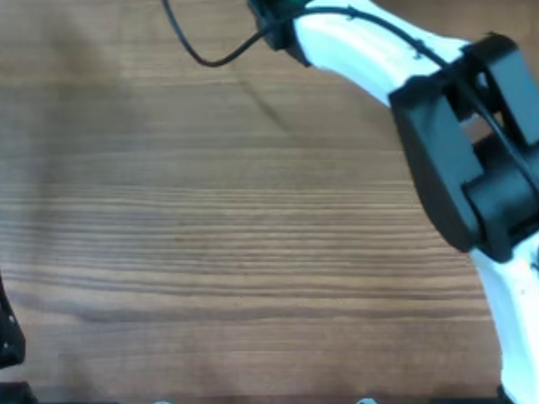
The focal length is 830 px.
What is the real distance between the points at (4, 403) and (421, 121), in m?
0.42
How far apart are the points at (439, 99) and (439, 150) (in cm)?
3.3
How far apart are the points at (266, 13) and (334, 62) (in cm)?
8.6
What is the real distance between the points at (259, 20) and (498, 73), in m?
0.26
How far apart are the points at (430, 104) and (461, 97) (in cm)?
5.2
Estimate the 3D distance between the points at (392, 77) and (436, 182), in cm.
8.2
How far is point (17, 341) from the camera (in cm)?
57.8
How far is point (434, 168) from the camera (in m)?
0.55
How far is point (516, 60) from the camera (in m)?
0.55
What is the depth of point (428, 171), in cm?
55.5
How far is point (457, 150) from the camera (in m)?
0.55
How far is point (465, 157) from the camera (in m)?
0.55
